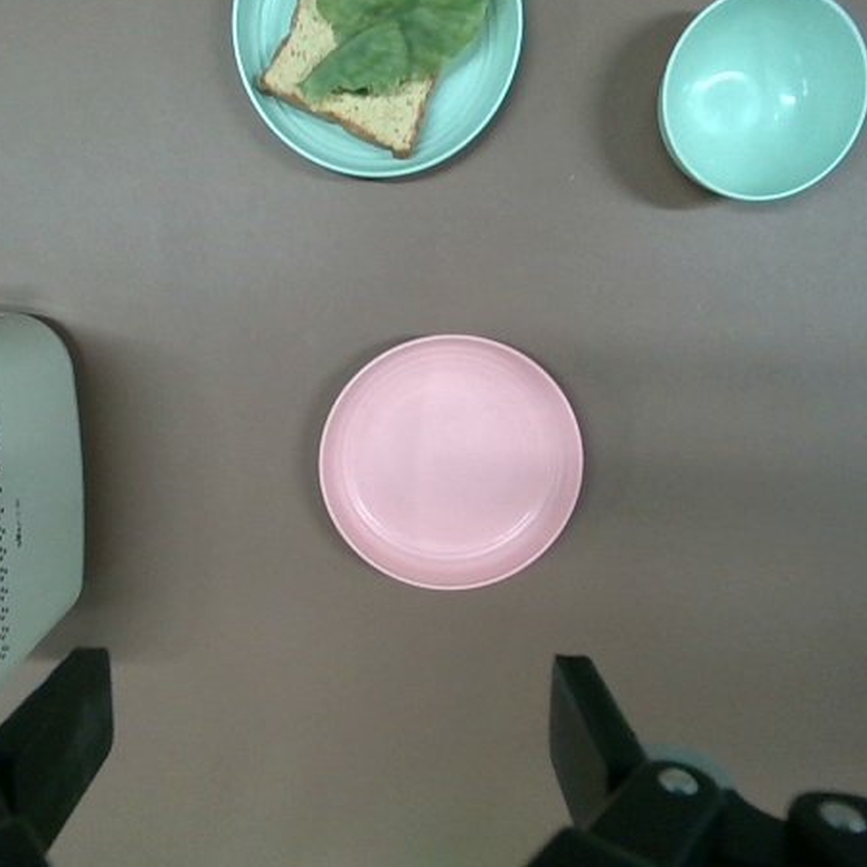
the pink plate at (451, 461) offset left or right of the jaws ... 66 mm right.
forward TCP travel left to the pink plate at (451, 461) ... 422 mm.
